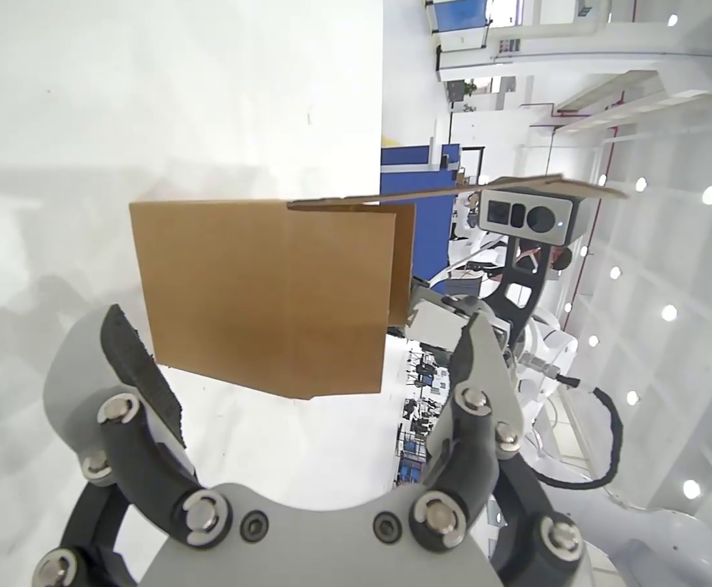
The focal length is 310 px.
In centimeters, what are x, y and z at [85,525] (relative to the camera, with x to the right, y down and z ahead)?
(-6.2, 5.4, 6.0)

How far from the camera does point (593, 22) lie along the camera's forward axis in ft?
14.597

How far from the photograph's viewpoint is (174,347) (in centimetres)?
13.7

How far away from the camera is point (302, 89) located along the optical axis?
27.1 centimetres

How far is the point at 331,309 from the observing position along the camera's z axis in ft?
0.378

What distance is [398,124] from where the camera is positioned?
12.064 ft

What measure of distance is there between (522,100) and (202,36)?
25.019 ft

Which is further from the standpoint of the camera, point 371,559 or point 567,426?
point 567,426

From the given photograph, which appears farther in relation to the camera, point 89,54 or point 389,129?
point 389,129

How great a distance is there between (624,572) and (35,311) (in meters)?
0.750

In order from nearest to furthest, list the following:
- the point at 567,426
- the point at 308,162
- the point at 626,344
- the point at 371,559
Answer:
1. the point at 371,559
2. the point at 308,162
3. the point at 626,344
4. the point at 567,426

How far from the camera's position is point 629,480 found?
17.040 ft

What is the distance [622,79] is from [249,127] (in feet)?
25.048

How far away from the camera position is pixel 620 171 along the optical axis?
591.5 centimetres

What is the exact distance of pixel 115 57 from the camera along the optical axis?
0.375 ft

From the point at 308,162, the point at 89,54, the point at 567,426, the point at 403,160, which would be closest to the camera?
the point at 89,54

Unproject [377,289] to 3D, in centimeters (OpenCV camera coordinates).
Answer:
(0.8, -0.1, 11.4)

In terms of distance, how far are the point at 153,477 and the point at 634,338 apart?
7198 mm

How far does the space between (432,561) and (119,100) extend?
18.2cm

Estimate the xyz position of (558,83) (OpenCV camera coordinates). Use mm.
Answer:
(3649, -3799, 5915)

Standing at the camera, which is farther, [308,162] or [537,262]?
[308,162]

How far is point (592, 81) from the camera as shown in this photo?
18.861ft
